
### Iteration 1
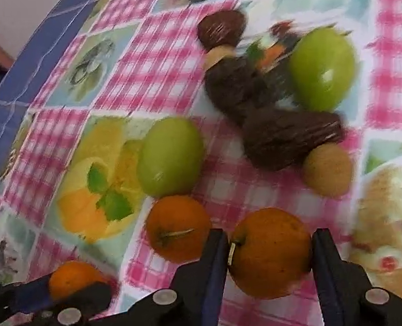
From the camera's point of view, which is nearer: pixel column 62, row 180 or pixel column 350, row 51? pixel column 350, row 51
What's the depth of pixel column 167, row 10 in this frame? about 12.4 inches
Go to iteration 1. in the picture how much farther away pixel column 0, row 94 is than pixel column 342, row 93 about 15.3 inches
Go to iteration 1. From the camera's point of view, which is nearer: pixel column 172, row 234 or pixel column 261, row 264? pixel column 261, row 264

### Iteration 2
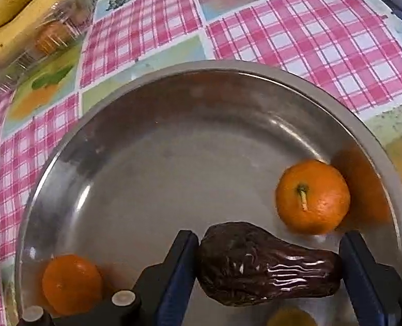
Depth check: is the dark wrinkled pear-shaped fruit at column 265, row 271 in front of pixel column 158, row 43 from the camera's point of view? yes

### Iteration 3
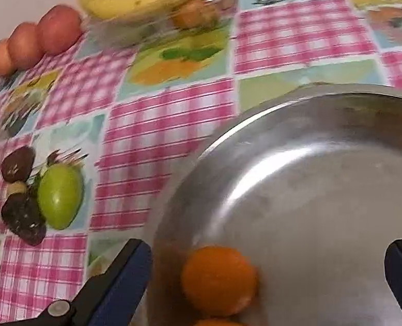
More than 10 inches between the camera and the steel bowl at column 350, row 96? no
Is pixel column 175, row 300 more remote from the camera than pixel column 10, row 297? no
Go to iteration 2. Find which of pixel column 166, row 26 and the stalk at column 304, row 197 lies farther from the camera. pixel column 166, row 26

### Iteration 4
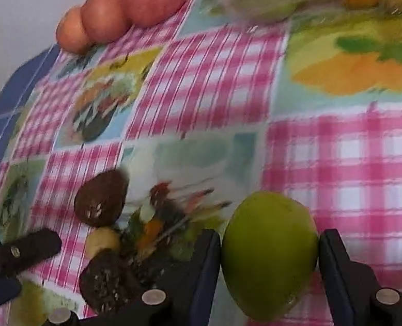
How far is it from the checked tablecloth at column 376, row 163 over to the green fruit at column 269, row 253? about 3.1 inches

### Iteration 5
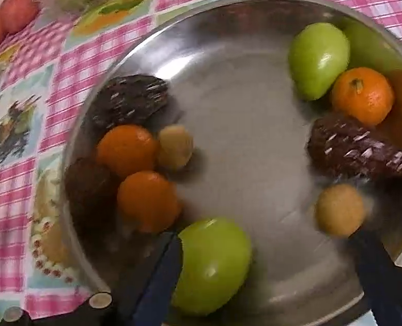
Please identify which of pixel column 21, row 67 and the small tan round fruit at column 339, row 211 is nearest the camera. the small tan round fruit at column 339, row 211
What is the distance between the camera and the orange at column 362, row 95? about 6.0 inches
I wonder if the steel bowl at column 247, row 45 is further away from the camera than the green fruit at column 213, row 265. yes
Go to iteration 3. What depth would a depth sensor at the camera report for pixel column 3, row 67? about 18.7 inches
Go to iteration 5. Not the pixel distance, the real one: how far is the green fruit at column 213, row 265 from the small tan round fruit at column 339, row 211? about 2.5 inches
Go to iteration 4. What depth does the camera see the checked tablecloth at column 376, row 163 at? about 5.5 inches
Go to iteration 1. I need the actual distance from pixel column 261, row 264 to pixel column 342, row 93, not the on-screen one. about 4.1 inches
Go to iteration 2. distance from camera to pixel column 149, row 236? about 7.6 inches
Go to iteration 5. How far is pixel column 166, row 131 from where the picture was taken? about 7.8 inches
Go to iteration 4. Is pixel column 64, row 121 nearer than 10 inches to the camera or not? no
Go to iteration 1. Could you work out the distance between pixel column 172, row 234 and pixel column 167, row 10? about 10.2 inches
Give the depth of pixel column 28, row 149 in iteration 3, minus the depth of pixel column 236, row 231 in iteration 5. 6.3 inches
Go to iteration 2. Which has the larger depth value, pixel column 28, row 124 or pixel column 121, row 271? pixel column 28, row 124
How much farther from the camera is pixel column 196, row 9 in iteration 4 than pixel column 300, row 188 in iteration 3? 5.2 inches
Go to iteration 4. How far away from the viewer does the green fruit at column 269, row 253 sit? about 4.2 inches
